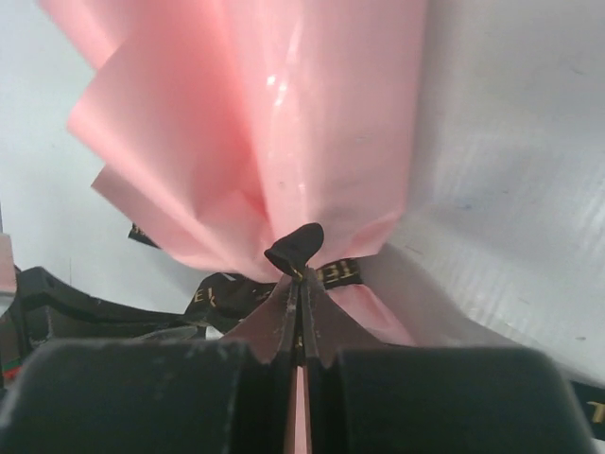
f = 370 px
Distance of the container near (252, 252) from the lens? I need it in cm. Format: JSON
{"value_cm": null}
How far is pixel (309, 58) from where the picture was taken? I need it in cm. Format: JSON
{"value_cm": 12.7}
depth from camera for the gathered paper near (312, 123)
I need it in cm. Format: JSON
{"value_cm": 13.8}
